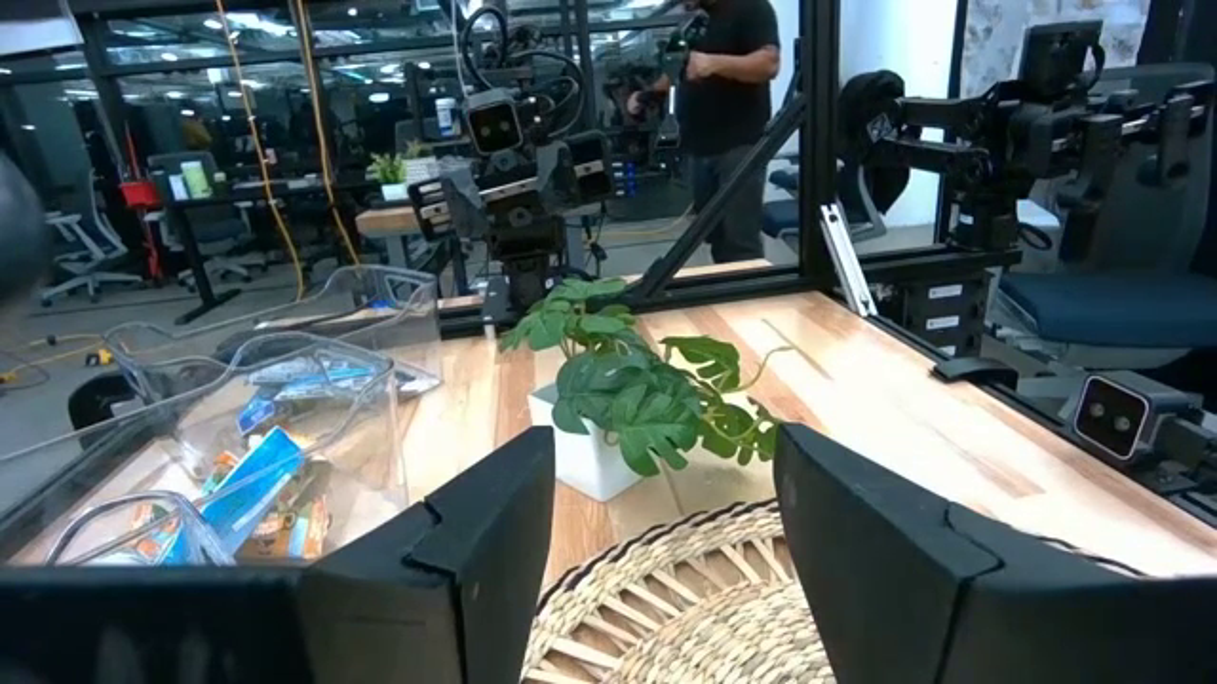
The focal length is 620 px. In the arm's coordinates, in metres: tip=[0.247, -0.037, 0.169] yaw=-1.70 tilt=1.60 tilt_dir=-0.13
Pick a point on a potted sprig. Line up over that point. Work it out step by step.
Potted sprig: at (632, 407)
Spot straight below the gripper: below the picture
Offset right in the picture ≈ -0.009 m
Offset up in the picture ≈ 0.207 m
Picture right, in the arm's axes = (cos(yaw), sin(yaw)) = (cos(-1.70), sin(-1.70)) = (-0.129, -0.992)
Picture up, in the arm's axes = (-sin(yaw), cos(yaw)) = (0.992, -0.129)
Move = offset right × picture right + offset up × picture up = -0.009 × (-0.129, -0.992) + 0.207 × (0.992, -0.129) = (0.207, -0.018) m
Goal = tip + move = (0.247, -0.037) + (0.207, -0.018) = (0.454, -0.055) m
Length of the move = √(0.207² + (-0.018)²) = 0.208 m
Lined up before the move (within 0.02 m)? 0.208 ≥ 0.02, so no
